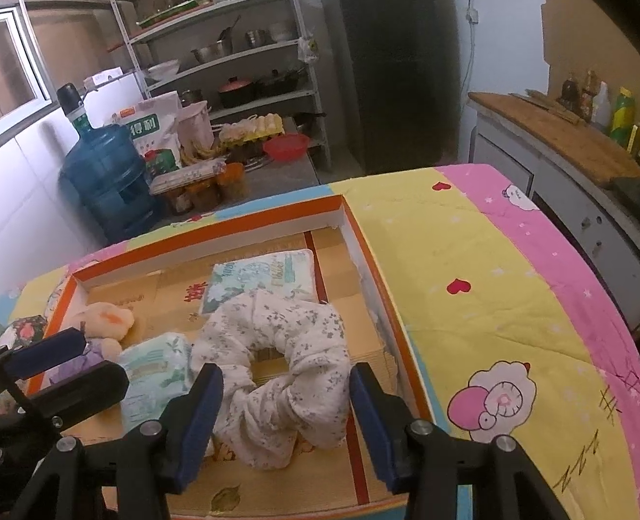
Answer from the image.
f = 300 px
measured depth of the spot at x=444, y=322: 7 inches.
depth of the spot at x=232, y=47: 59 inches.
depth at the spot at x=154, y=55: 58 inches.
closest between the spot at x=42, y=396 and the spot at x=272, y=83: The spot at x=42, y=396.
camera-to-spot at x=92, y=351 distance: 7 inches.
camera range to the spot at x=508, y=114: 26 inches.
